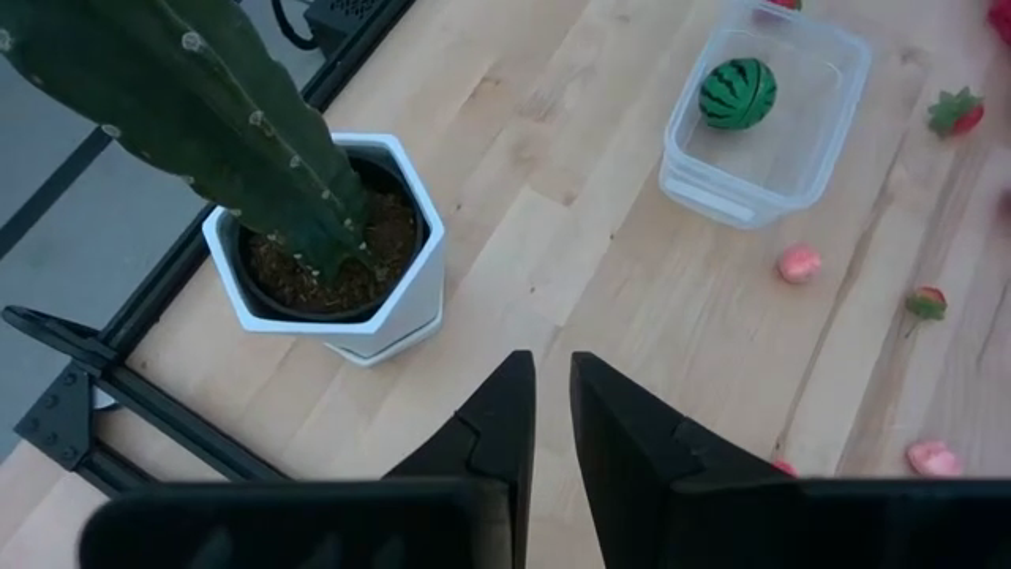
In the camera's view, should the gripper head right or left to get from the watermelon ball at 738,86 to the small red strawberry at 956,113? Right.
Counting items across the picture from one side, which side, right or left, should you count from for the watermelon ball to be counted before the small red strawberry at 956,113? Left.
